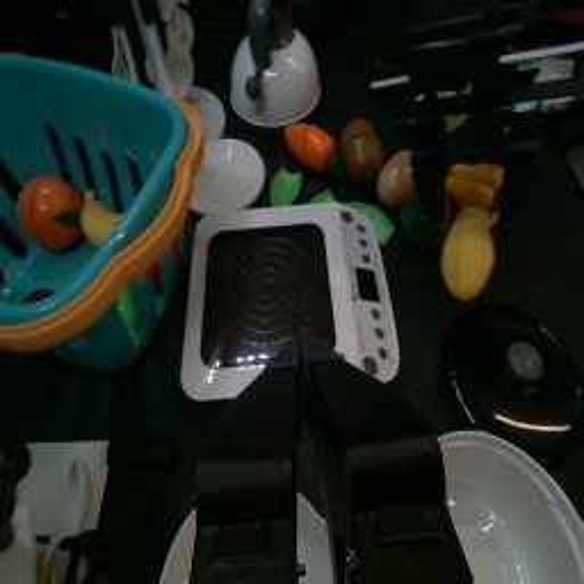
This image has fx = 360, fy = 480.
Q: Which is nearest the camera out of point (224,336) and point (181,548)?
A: Point (181,548)
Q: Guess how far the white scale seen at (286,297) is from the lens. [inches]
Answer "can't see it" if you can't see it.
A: Around 12.2 in
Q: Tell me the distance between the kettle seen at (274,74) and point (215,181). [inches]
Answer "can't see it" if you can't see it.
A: Around 4.7 in
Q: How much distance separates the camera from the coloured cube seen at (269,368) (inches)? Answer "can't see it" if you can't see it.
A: can't see it
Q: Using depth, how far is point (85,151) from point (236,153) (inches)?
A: Around 6.2 in
